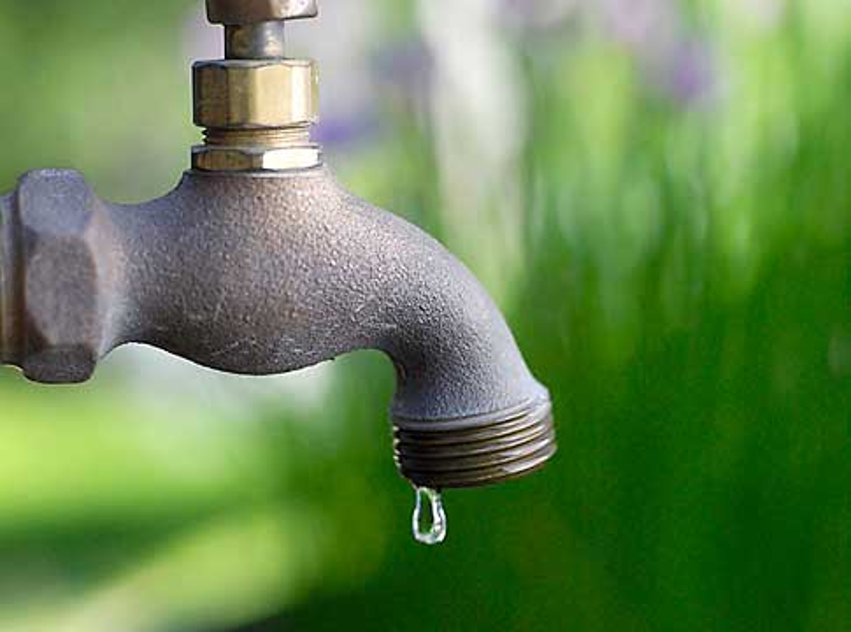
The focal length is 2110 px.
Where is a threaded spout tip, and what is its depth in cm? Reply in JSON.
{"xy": [476, 446], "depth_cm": 34.9}
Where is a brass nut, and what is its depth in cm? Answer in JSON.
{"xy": [255, 158], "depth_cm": 32.9}
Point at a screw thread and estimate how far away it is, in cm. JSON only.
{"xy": [258, 137], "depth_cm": 33.0}
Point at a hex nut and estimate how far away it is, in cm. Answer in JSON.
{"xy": [60, 278], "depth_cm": 31.2}
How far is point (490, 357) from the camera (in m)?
0.353
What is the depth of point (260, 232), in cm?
32.9
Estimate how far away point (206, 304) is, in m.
0.326
